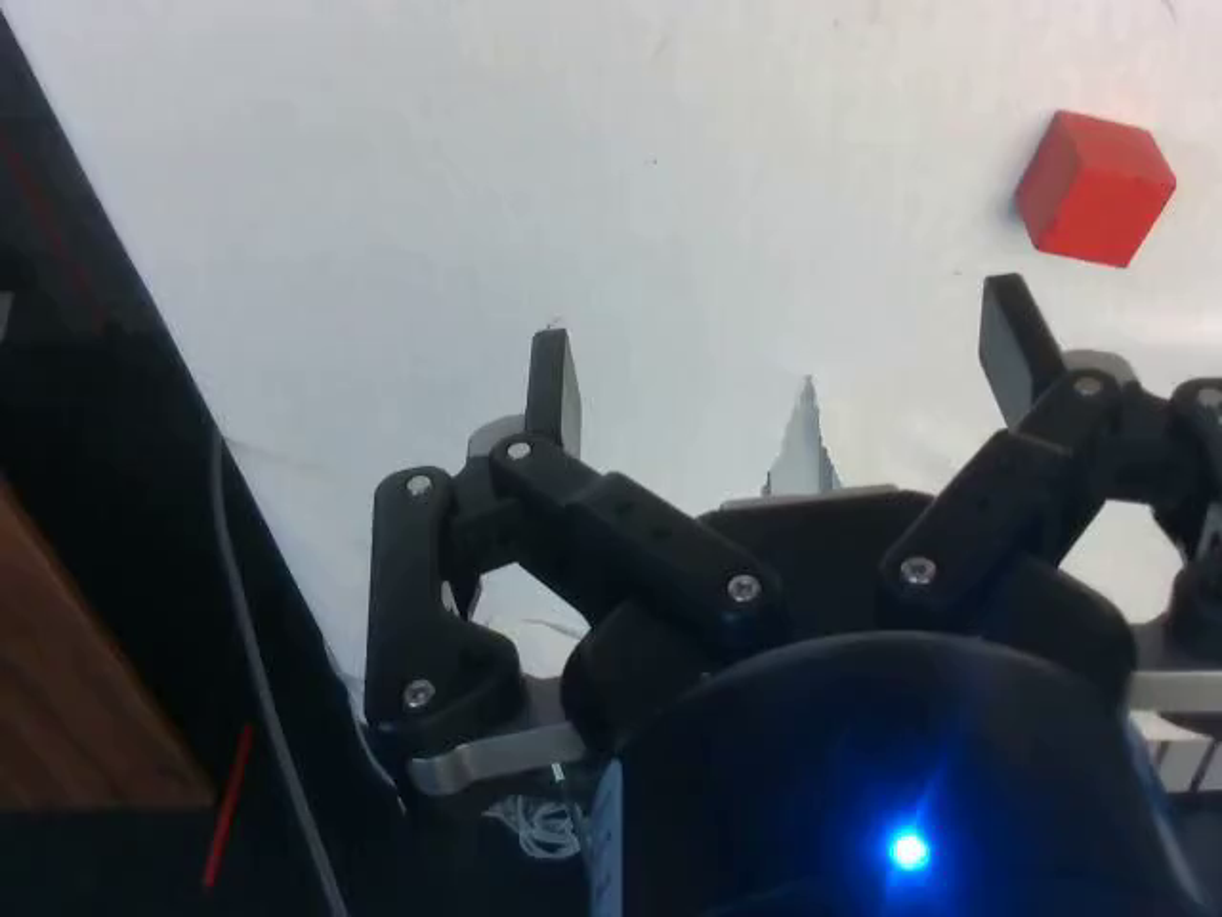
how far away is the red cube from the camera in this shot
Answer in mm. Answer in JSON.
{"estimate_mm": 538}
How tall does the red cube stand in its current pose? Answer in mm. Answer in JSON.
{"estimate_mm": 52}
